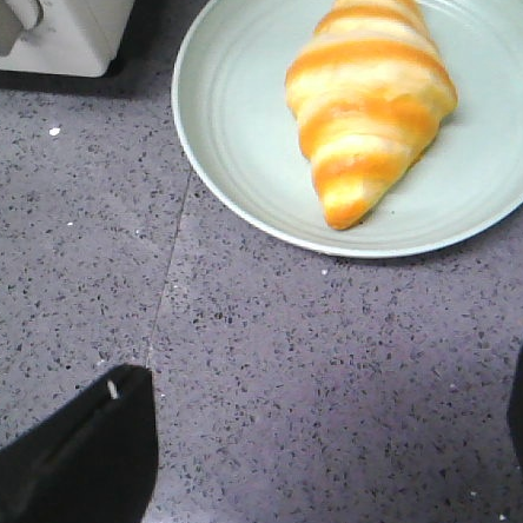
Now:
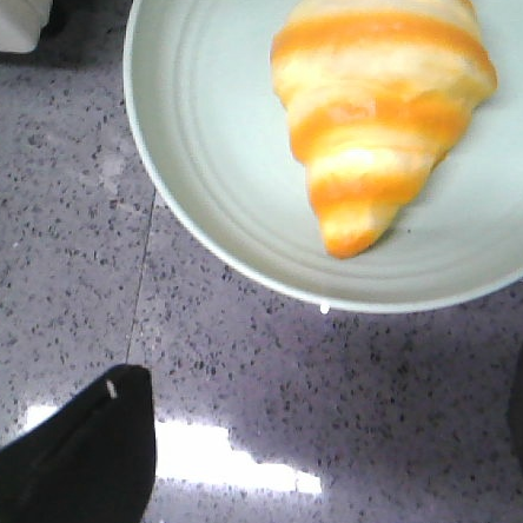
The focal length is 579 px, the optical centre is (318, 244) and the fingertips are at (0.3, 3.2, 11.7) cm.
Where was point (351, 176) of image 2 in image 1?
[347, 155]
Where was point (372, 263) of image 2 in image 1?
[363, 234]
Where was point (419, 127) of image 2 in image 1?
[399, 121]
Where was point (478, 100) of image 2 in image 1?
[444, 111]
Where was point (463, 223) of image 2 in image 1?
[436, 205]
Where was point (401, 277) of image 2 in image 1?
[386, 240]
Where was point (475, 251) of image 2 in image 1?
[446, 222]
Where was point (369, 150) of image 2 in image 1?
[360, 136]
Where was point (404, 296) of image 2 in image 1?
[389, 248]
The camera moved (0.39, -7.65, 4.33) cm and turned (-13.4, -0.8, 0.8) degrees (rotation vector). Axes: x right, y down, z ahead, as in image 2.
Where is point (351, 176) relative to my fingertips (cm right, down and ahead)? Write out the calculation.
Match in image 1: (347, 155)
Lens distortion: small
Corrected for the turn = (347, 155) rotated by (13.4, 0.8, -0.8) degrees = (355, 8)
Disparity in y = 8 − 176 = -168 px
Pixels from centre = 8 − 244 = -236 px
Depth = (focal length × move down − pixels from centre × move ahead) ÷ disparity = (579 × (-7.65) − (-236) × 4.33) ÷ (-168) = (-4429.35 − (-1021.88)) ÷ (-168) = -3407.47 ÷ (-168) = 20.3 cm
Right of the camera = (x − centre x) × depth ÷ focal length = (351 − 318) × 20.3 ÷ 579 = 1.2 cm
Down from the camera = (y − centre y) × depth ÷ focal length = (176 − 244) × 20.3 ÷ 579 = -2.4 cm
Offset = (right, down, depth) − fingertips = (1.2, -2.4, 20.3) − (0.3, 3.2, 11.7) = (0.9, -5.6, 8.6) cm
Between the fingers? no
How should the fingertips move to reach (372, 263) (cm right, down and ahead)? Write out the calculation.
Match in image 1: (363, 234)
Lens distortion: small
Corrected for the turn = (363, 234) rotated by (13.4, 0.8, -0.8) degrees = (372, 95)
Disparity in y = 95 − 263 = -168 px
Pixels from centre = 95 − 244 = -149 px
Depth = (focal length × move down − pixels from centre × move ahead) ÷ disparity = (579 × (-7.65) − (-149) × 4.33) ÷ (-168) = (-4429.35 − (-645.17)) ÷ (-168) = -3784.18 ÷ (-168) = 22.5 cm
Right of the camera = (x − centre x) × depth ÷ focal length = (372 − 318) × 22.5 ÷ 579 = 2.1 cm
Down from the camera = (y − centre y) × depth ÷ focal length = (263 − 244) × 22.5 ÷ 579 = 0.7 cm
Offset = (right, down, depth) − fingertips = (2.1, 0.7, 22.5) − (0.3, 3.2, 11.7) = (1.8, -2.5, 10.8) cm
Between the fingers? no
